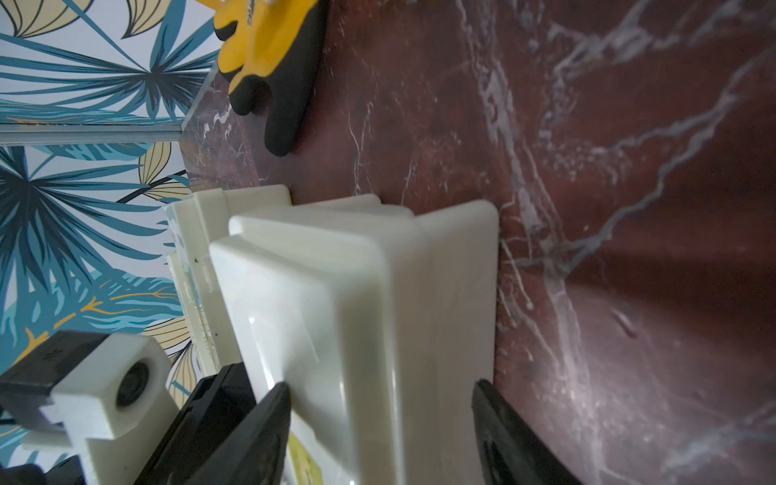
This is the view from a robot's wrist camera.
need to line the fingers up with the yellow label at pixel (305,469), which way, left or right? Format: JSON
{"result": "left"}
